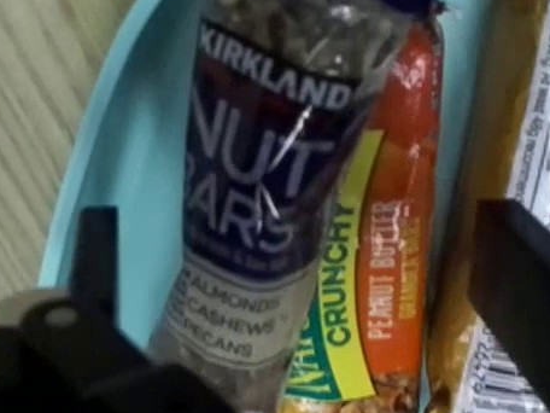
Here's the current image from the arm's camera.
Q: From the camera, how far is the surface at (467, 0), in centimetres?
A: Approximately 20.7 centimetres.
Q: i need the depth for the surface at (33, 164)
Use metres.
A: About 0.201 metres.
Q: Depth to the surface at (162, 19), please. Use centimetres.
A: About 17.5 centimetres.
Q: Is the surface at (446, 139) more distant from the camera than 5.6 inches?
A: Yes
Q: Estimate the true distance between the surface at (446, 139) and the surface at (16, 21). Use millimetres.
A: Around 105 millimetres.
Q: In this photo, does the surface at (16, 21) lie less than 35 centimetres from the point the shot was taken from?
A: Yes
